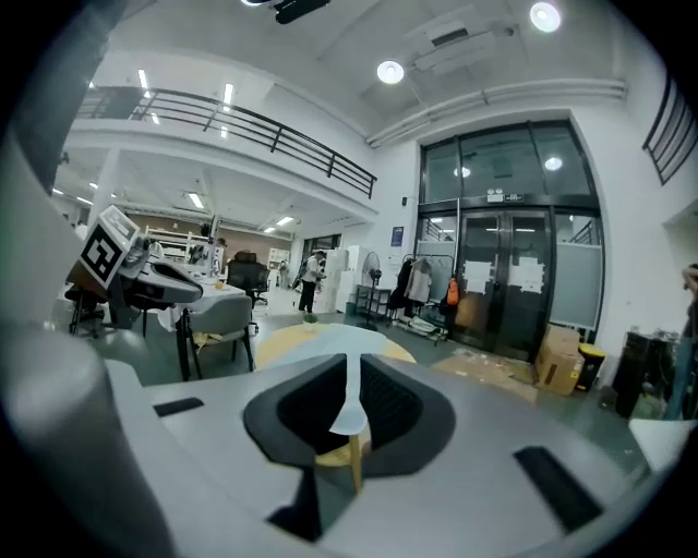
more distant: the surface at (466, 176) or the surface at (412, 350): surface at (466, 176)
the surface at (412, 308) ↔ the surface at (211, 243) distance (feet): 13.5
the surface at (412, 308) camera depth (feet): 11.9
the surface at (357, 334) depth estimate (feet): 2.6
more distant of the surface at (211, 243) / the surface at (409, 211): surface at (409, 211)
true distance the surface at (357, 334) to the surface at (308, 130) (feet): 13.8
the surface at (308, 130) distance from lens (feet): 9.4
measured distance the surface at (412, 350) to the surface at (466, 176) (feet): 11.7
